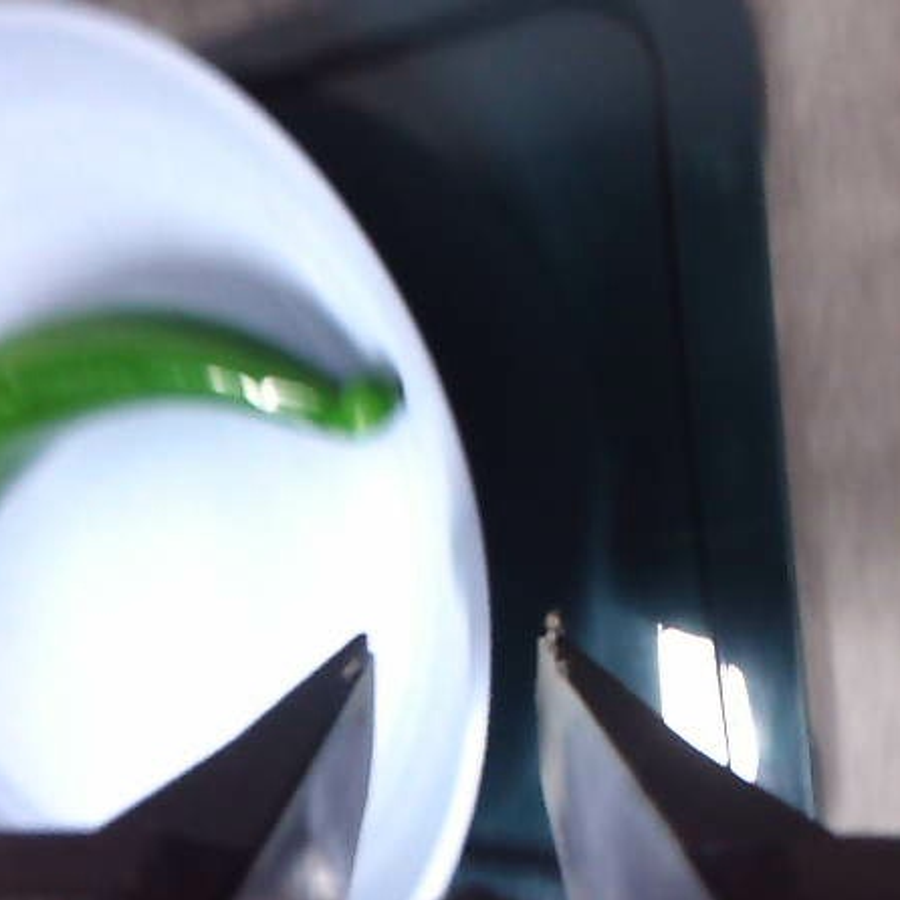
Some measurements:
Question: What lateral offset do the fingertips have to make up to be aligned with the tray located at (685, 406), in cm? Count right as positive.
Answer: 3.4

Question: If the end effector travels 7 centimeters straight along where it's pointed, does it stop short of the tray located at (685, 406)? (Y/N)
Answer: N

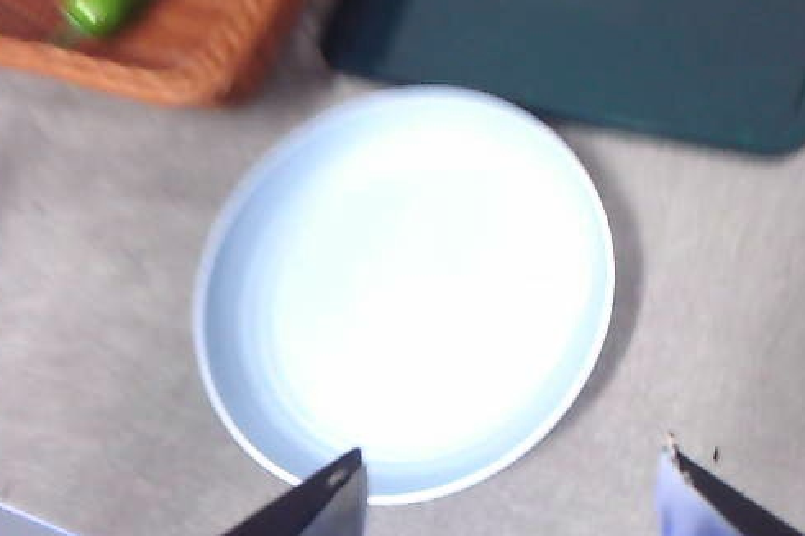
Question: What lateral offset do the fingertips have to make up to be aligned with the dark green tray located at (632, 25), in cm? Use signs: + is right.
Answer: 6.0

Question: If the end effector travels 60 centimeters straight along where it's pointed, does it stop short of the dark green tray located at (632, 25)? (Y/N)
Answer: N

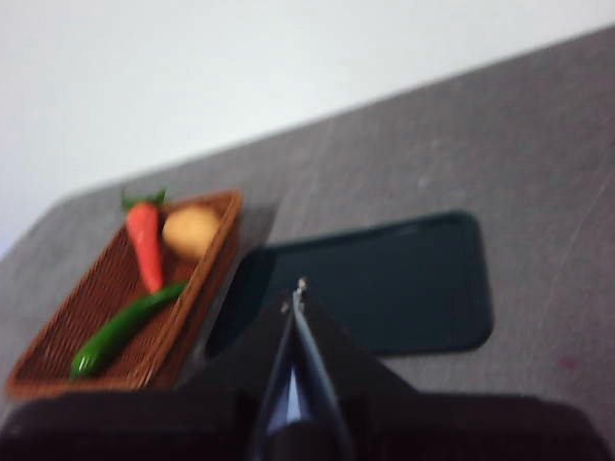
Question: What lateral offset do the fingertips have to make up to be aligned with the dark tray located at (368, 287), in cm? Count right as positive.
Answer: 7.0

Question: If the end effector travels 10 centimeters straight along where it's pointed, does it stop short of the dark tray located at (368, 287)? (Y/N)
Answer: Y

